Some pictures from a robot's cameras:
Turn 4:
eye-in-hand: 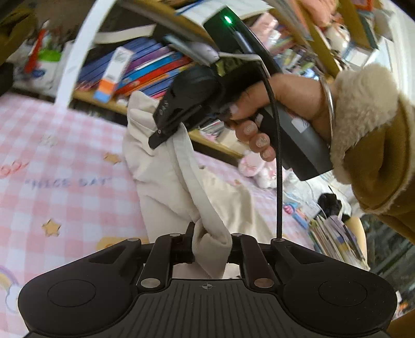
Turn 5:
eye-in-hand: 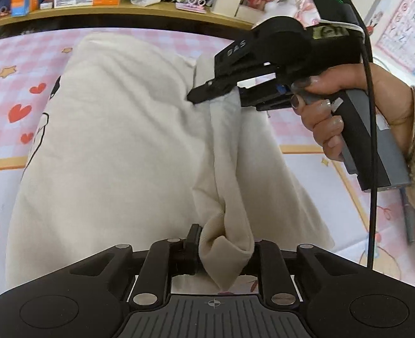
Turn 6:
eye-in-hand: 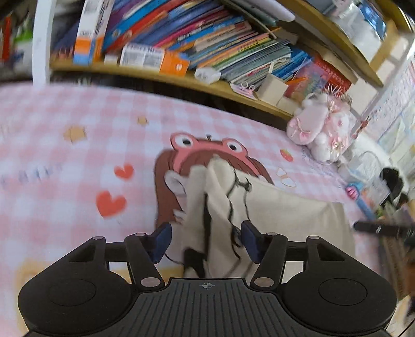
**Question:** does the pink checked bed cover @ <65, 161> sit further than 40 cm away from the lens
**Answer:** no

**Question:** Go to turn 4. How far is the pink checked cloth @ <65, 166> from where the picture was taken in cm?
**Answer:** 26.2 cm

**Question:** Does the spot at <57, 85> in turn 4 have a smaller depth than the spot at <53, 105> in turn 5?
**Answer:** no

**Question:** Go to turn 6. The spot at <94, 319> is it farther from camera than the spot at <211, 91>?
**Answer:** no

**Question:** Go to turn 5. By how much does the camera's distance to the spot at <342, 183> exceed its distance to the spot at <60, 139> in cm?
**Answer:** 12.5 cm

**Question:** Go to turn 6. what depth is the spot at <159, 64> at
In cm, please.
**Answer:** 34.4 cm

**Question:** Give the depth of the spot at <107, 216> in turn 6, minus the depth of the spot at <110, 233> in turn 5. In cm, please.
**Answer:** 3.4 cm

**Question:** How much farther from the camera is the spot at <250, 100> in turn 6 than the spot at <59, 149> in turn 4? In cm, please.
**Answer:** 16.0 cm

